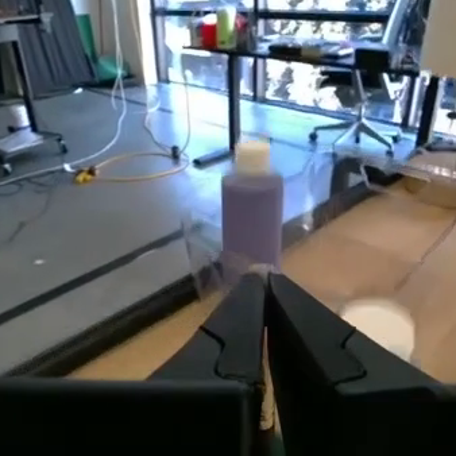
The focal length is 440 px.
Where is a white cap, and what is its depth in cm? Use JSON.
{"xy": [252, 150], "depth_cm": 32.4}
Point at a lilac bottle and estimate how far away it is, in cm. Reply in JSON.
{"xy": [252, 185], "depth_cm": 32.7}
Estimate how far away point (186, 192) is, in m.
2.63
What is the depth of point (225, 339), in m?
0.07
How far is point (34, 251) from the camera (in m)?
2.08
